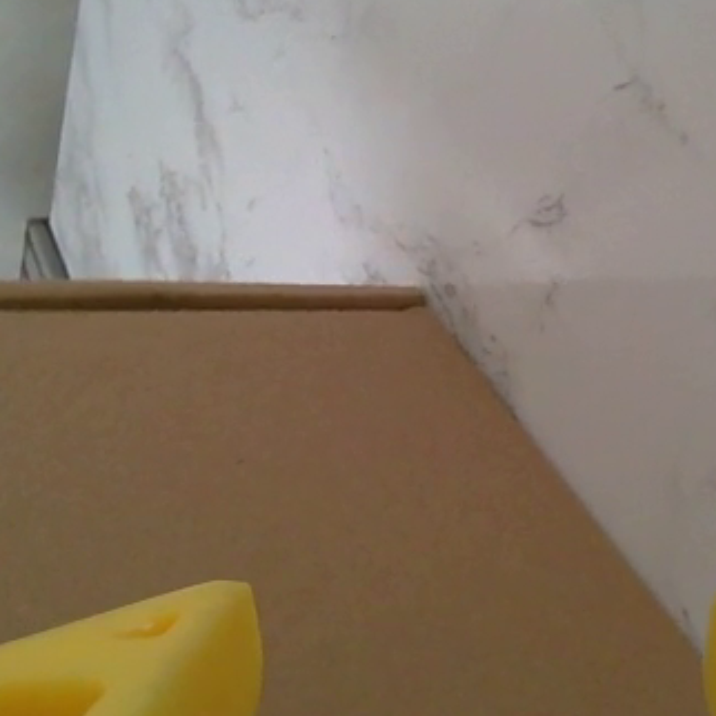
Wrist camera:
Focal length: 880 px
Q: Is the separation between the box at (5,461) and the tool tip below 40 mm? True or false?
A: False
